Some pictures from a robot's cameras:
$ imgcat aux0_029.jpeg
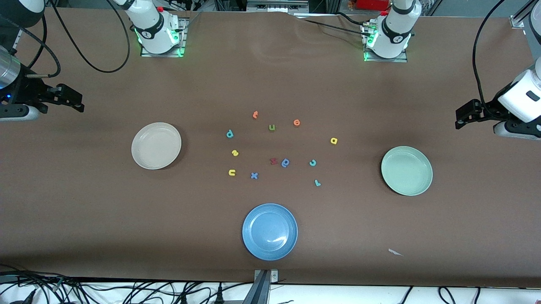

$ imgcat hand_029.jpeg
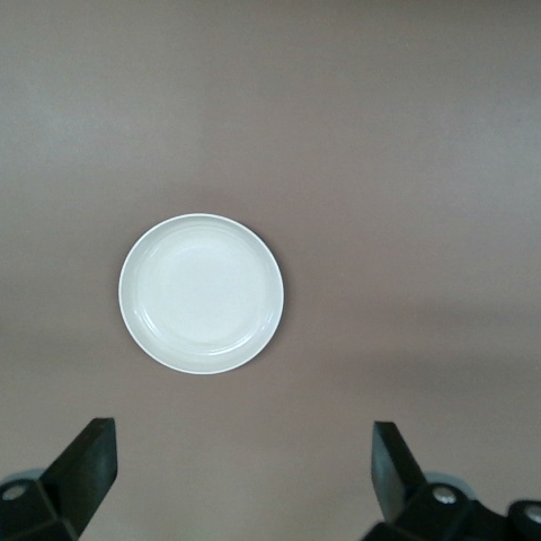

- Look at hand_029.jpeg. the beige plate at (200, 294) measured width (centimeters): 20
